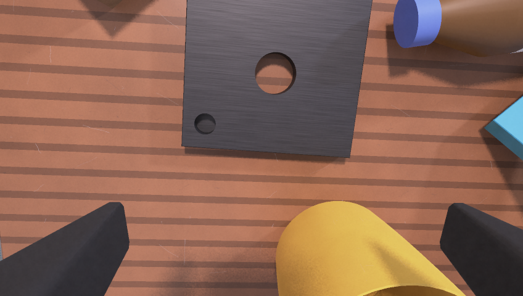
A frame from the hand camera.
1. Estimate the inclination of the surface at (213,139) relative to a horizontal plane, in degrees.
about 0°
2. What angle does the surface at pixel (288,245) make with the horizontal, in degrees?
about 87°
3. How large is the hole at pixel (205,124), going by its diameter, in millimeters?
about 14 mm
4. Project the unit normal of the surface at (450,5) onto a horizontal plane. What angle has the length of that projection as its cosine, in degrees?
about 62°
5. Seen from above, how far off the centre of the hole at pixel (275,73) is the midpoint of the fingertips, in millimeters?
about 48 mm
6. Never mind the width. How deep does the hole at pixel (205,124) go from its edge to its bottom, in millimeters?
about 9 mm
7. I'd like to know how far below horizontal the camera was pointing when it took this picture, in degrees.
about 78°
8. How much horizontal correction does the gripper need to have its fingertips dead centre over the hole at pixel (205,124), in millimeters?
about 40 mm
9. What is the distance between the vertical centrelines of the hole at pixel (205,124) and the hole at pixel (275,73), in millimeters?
about 56 mm
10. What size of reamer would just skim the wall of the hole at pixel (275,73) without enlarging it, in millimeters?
about 26 mm
